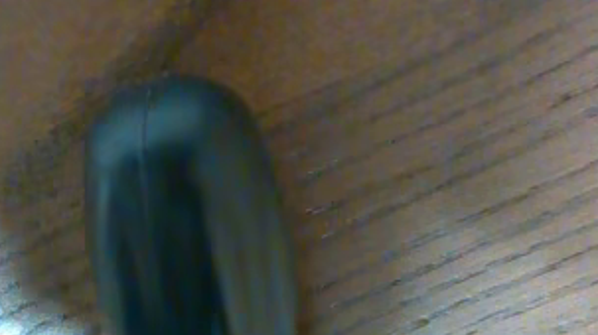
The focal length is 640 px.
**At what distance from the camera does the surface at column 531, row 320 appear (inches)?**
around 3.7 inches

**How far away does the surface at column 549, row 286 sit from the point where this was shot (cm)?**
around 9.2 centimetres

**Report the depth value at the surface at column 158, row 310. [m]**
around 0.074 metres

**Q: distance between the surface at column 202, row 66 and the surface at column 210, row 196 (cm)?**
around 1.7 centimetres

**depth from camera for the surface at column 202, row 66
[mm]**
around 79 millimetres

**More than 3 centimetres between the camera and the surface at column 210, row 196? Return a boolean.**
true

